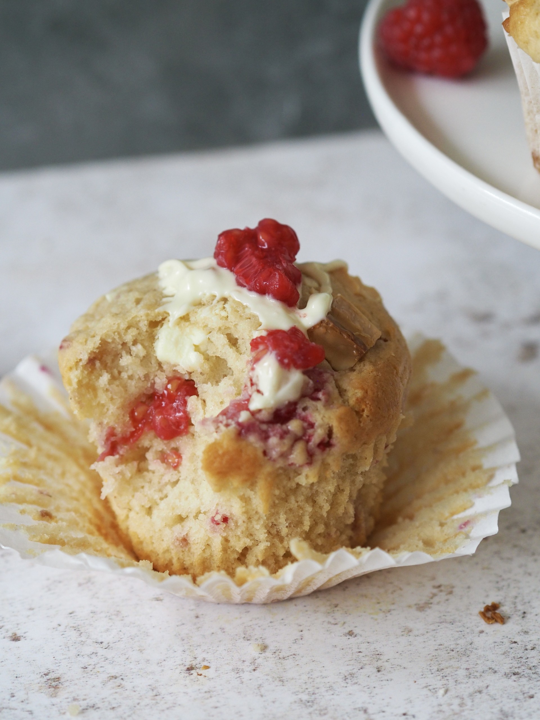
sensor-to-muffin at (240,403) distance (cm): 23
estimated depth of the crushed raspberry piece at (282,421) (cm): 23
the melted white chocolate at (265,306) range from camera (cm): 23
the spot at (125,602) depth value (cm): 24
